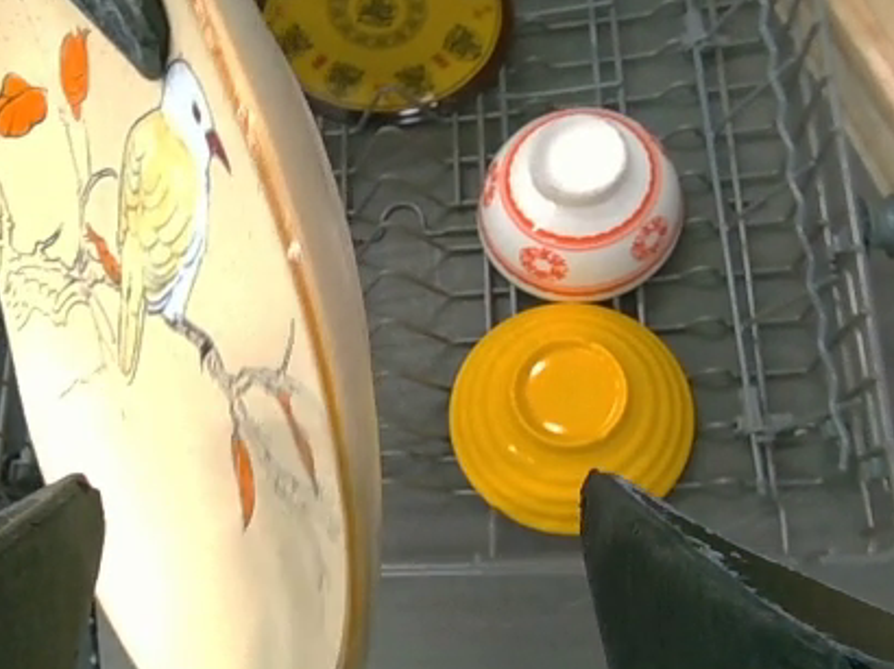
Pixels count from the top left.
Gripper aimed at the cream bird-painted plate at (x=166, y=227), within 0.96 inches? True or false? False
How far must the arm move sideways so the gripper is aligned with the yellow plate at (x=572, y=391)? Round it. Right 4 inches
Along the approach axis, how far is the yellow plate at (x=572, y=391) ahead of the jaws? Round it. 7 inches
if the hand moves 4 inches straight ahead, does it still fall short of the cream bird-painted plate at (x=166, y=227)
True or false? False
